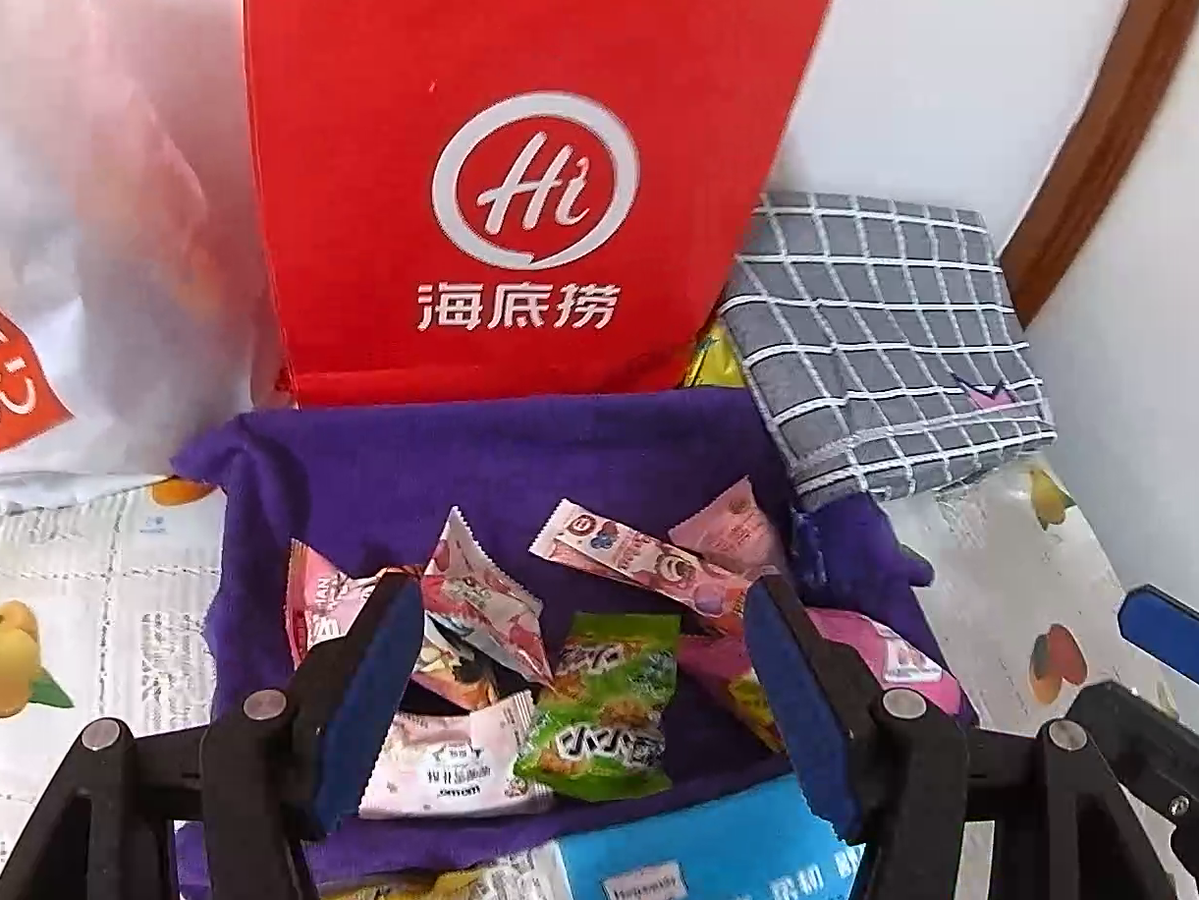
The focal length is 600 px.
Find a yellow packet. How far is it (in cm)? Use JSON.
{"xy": [717, 365], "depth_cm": 36.4}
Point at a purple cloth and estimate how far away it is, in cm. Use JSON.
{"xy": [361, 484], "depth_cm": 29.2}
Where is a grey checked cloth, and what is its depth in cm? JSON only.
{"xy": [869, 316], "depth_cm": 39.9}
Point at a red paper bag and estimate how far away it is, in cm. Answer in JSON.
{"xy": [520, 116], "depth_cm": 20.3}
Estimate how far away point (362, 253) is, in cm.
23.4
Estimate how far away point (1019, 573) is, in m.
0.35
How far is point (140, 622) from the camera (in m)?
0.22
